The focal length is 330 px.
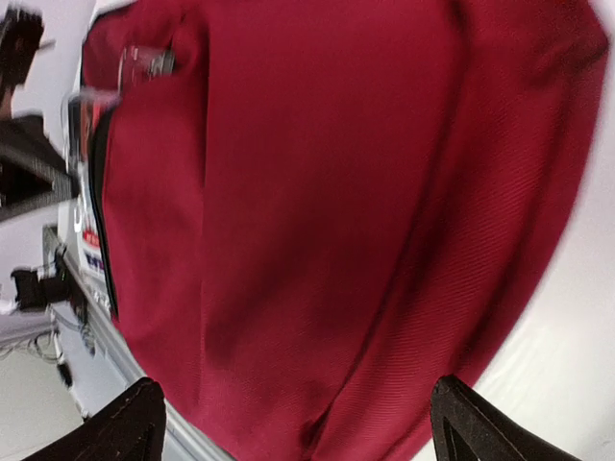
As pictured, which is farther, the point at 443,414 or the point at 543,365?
the point at 543,365

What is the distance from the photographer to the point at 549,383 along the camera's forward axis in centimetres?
15.4

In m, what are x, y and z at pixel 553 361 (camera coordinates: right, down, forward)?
(0.157, 0.081, 0.153)

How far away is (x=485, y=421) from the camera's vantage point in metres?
0.063

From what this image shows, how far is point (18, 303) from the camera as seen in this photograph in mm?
456

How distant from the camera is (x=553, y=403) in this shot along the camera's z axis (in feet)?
0.496

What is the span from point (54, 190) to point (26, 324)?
32.99 inches

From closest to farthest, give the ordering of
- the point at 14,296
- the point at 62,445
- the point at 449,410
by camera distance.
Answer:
the point at 62,445
the point at 449,410
the point at 14,296

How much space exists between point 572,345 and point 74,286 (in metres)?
0.748

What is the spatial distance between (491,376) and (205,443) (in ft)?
1.159

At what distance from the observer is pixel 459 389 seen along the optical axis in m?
0.080

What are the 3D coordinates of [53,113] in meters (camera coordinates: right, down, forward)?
(-0.541, -0.257, 0.554)

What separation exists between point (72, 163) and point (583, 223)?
0.974ft

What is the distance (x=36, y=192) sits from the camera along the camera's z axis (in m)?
0.165

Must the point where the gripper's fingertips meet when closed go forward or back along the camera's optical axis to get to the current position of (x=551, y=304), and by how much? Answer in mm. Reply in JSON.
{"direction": "forward", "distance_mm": 61}

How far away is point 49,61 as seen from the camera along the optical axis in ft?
1.624

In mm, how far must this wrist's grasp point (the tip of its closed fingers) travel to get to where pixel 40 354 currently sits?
1034

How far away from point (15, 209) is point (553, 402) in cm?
37.4

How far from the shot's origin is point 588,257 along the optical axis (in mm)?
140

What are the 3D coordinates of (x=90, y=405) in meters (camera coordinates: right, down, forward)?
(-0.555, 0.462, 0.671)

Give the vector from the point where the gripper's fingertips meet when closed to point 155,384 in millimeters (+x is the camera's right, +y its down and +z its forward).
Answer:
(-51, 1, 2)

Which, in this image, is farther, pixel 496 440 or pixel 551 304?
pixel 551 304

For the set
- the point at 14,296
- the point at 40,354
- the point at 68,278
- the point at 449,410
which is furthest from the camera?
the point at 40,354

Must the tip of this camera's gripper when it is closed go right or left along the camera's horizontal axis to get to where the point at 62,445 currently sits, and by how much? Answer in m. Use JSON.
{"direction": "left", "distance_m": 0.059}

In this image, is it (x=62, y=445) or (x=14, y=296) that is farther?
(x=14, y=296)

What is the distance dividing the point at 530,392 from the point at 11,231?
3.090 feet

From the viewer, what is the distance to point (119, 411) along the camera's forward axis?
7.2cm
